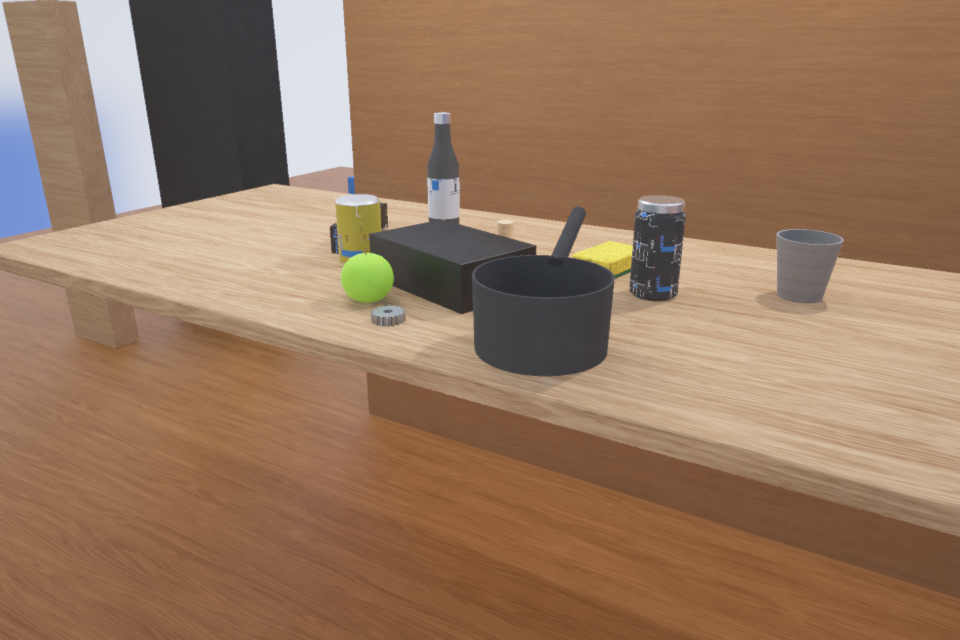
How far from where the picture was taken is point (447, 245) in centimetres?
106.5

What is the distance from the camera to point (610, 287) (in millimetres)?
823

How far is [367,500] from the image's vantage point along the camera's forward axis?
2027 millimetres

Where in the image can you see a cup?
(805,263)

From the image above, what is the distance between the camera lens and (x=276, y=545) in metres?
1.85

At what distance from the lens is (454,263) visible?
3.234 feet

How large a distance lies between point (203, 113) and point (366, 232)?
6.584 feet

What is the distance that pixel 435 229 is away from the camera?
1155 millimetres

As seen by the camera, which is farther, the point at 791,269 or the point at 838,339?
the point at 791,269

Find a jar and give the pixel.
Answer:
(657,247)

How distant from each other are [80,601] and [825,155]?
1.94 meters

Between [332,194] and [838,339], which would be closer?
[838,339]

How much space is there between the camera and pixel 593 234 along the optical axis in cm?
141.5

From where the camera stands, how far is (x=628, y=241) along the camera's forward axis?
4.482ft

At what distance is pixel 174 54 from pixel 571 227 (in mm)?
2433

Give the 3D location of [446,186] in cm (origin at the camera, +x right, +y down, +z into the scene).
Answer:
(-6.3, -24.9, 134.2)

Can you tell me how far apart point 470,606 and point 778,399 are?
1105 mm

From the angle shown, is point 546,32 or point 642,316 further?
point 546,32

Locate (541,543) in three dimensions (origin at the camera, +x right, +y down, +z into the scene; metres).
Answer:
(0.159, 0.576, 1.854)
